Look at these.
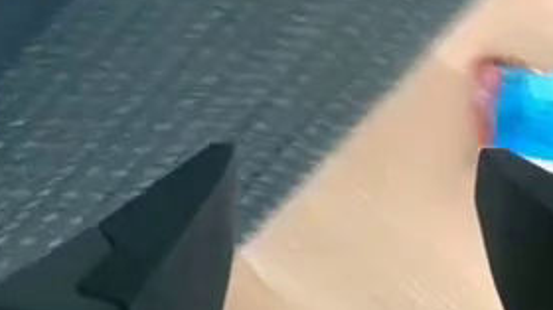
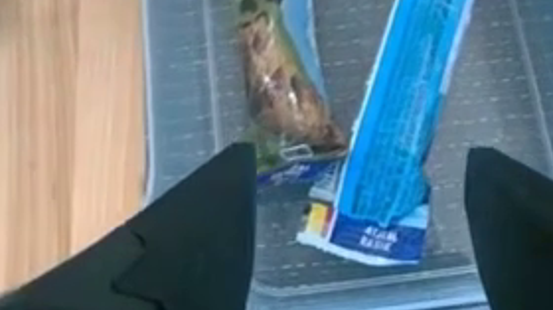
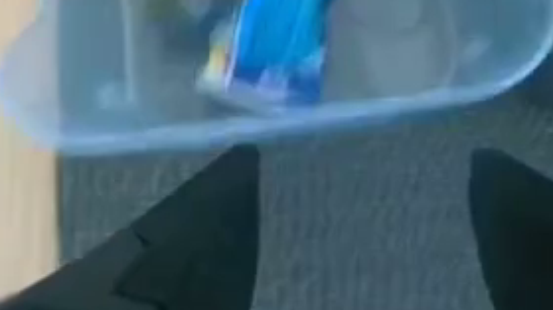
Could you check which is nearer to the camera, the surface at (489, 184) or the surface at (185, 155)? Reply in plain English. Of the surface at (185, 155) and the surface at (489, 184), the one nearer the lens is the surface at (489, 184).
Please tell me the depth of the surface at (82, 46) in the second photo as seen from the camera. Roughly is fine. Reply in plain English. The distance between the camera and the surface at (82, 46) in the second photo comes out to 0.25 m.
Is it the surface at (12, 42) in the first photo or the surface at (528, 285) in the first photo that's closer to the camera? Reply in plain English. For the surface at (12, 42) in the first photo versus the surface at (528, 285) in the first photo, closer to the camera is the surface at (528, 285) in the first photo.
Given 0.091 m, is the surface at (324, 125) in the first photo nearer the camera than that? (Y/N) N.
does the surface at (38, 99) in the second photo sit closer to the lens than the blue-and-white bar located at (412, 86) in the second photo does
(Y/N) N.
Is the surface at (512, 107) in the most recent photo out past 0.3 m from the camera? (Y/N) N.
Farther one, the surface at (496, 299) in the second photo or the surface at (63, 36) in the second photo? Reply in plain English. Given the surface at (496, 299) in the second photo and the surface at (63, 36) in the second photo, the farther one from the lens is the surface at (63, 36) in the second photo.
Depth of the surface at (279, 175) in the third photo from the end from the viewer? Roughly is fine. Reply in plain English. Measured from the camera, the surface at (279, 175) in the third photo from the end is 0.21 m away.
